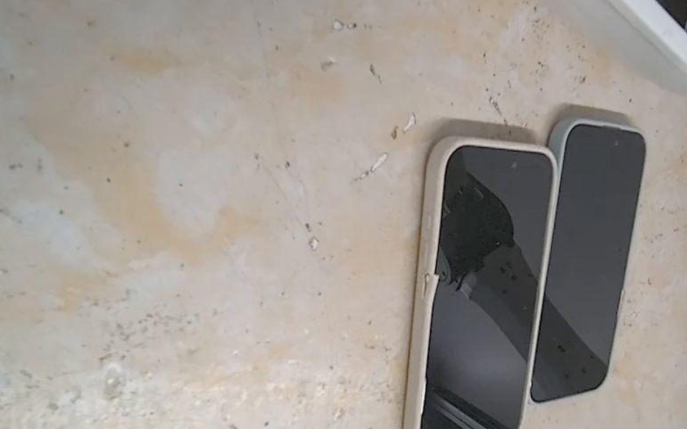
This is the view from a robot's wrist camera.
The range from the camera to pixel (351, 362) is 261 mm.
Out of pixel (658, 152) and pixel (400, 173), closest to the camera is pixel (400, 173).
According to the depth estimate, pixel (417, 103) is 259 mm from the camera.
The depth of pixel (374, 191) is 255 mm.
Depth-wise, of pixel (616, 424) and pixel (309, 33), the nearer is pixel (309, 33).
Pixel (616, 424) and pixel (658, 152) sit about 170 mm from each other.
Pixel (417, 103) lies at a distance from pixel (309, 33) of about 55 mm.
